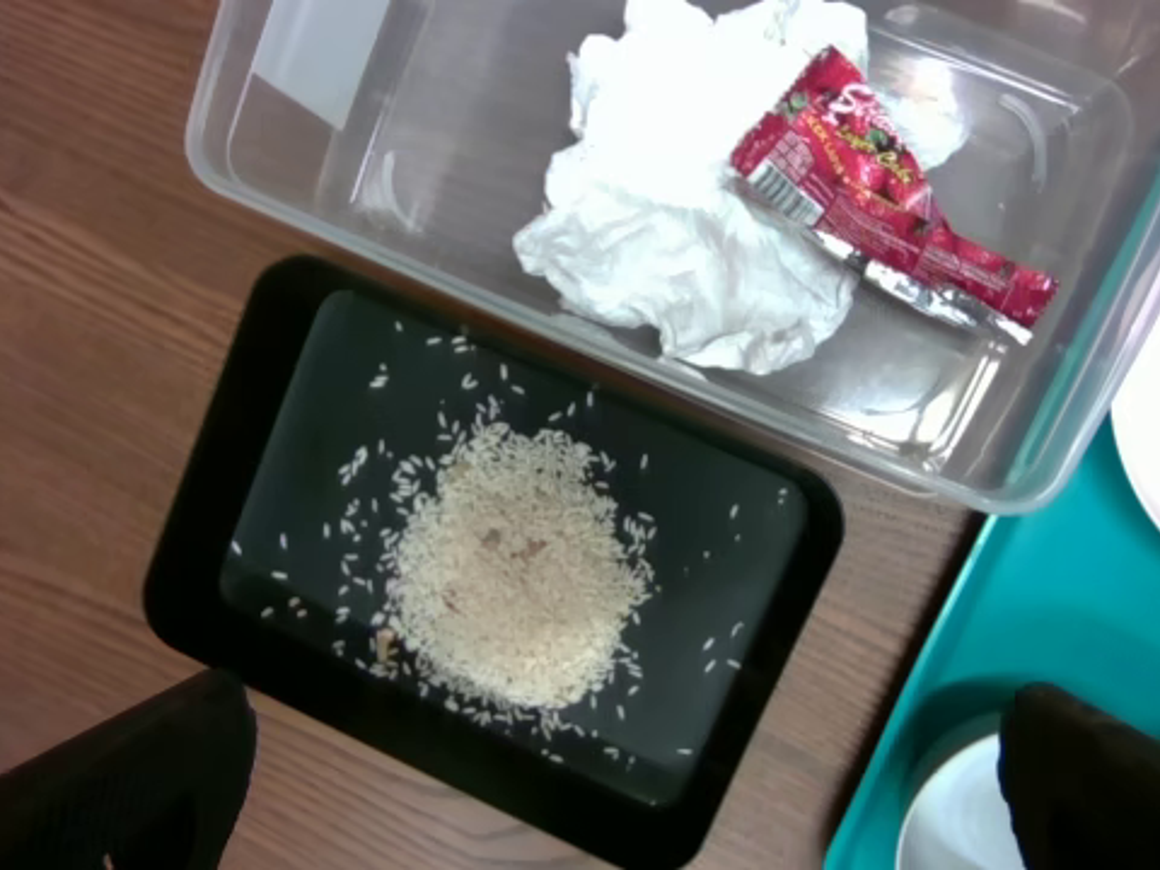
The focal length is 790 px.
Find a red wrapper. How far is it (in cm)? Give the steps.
Location: (825, 160)
Edges: (778, 103), (1012, 337)
Size in pixels = sqrt((1012 - 778)^2 + (337 - 103)^2) = 331 px
True size: about 13.0 cm
Depth = focal length * true size / size in pixels = 790 * 13.0 / 331 = 31.0 cm
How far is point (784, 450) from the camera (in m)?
0.352
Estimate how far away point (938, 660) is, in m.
0.347
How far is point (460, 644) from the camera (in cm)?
37.3
